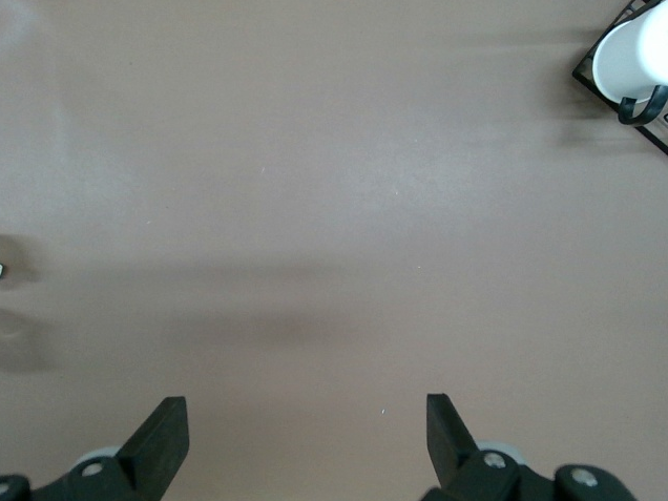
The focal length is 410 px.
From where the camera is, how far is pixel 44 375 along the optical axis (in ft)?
2.04

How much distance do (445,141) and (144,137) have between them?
16.86 inches

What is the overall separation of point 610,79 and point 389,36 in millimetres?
279

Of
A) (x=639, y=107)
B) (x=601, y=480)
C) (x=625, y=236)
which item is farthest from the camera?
(x=625, y=236)

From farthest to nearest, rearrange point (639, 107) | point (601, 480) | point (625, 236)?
1. point (625, 236)
2. point (639, 107)
3. point (601, 480)

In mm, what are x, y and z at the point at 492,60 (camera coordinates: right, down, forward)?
(216, -260, 552)

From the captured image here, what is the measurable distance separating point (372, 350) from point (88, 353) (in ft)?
1.42

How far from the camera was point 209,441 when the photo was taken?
2.042ft

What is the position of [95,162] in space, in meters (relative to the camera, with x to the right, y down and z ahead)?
(-0.347, -0.128, 0.587)

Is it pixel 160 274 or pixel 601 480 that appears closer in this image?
pixel 601 480

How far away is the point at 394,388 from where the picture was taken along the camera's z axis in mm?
603

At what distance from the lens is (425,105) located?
1.841ft

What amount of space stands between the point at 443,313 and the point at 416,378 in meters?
0.11

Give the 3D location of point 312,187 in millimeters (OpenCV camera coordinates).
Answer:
(-31, -89, 579)

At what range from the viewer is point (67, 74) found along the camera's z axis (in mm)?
576

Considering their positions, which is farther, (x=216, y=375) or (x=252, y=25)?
(x=216, y=375)

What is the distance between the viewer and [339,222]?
582 millimetres

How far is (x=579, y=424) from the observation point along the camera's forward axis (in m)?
0.60

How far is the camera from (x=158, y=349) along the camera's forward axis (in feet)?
2.01

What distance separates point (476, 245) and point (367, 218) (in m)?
0.16

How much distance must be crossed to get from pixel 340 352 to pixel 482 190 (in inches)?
12.18

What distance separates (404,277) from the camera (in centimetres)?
58.6

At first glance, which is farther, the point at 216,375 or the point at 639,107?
the point at 216,375
